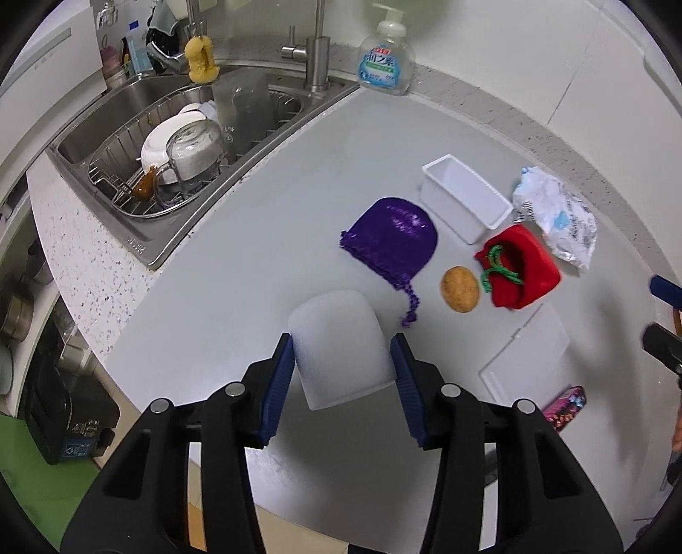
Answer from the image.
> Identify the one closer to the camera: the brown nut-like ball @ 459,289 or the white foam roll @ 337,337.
white foam roll
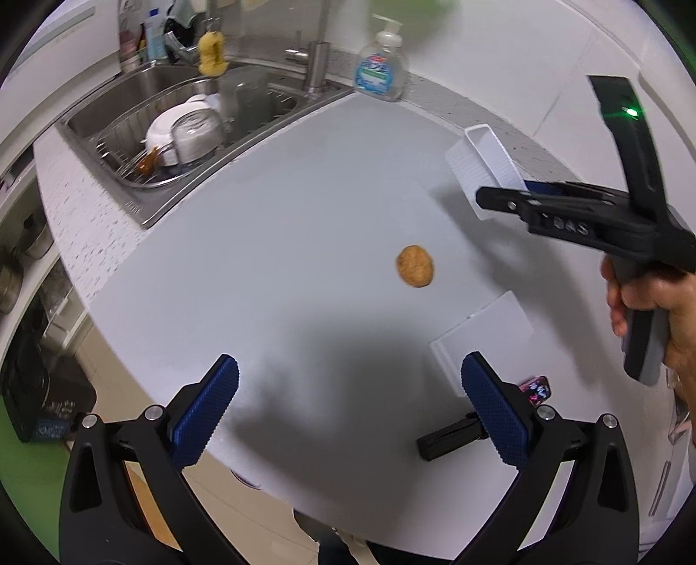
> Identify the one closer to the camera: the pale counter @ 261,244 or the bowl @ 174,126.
pale counter
